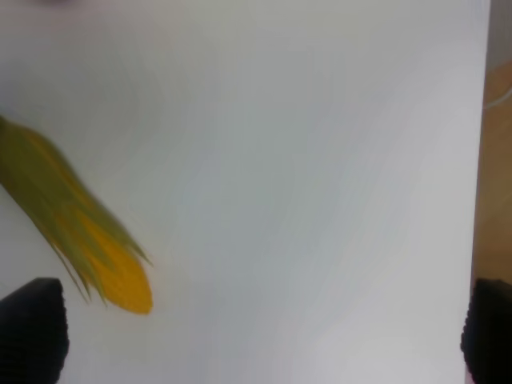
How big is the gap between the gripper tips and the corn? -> The gap between the jaw tips and the corn is about 306 millimeters.
